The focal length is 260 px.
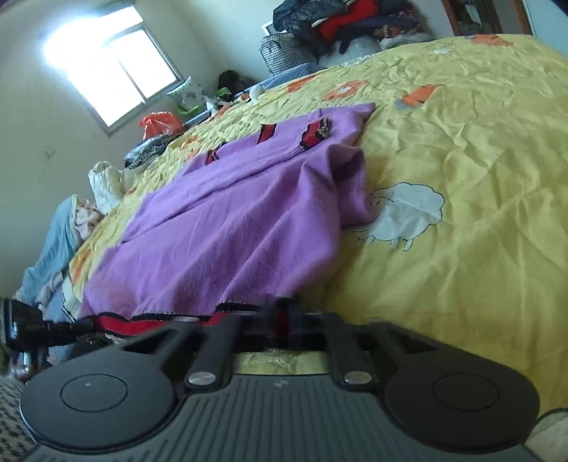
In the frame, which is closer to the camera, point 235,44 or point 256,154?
point 256,154

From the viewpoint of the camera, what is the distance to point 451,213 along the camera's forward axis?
0.14m

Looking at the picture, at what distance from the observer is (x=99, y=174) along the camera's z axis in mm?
850

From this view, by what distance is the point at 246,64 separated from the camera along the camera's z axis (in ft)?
8.72

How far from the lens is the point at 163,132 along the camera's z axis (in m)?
1.59

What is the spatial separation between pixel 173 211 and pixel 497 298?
418 mm

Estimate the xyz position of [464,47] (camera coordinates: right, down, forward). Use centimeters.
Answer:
(40.8, -42.7, 36.5)

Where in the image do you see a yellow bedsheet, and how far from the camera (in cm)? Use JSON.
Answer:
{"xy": [461, 220], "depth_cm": 13.6}

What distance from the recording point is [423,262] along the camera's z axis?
0.441 ft

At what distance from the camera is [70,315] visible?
472 millimetres

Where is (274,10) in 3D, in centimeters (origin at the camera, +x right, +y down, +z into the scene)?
(-5.9, -208.6, 176.0)

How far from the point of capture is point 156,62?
222.5 centimetres

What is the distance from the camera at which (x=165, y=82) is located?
2.35 m

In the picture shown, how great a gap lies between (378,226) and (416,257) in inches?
1.61

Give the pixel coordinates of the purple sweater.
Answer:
(241, 220)

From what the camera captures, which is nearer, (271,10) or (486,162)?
(486,162)

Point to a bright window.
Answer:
(106, 71)

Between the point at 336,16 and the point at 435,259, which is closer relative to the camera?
the point at 435,259

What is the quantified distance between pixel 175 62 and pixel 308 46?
5.523 feet

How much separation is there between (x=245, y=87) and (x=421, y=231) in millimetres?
3076
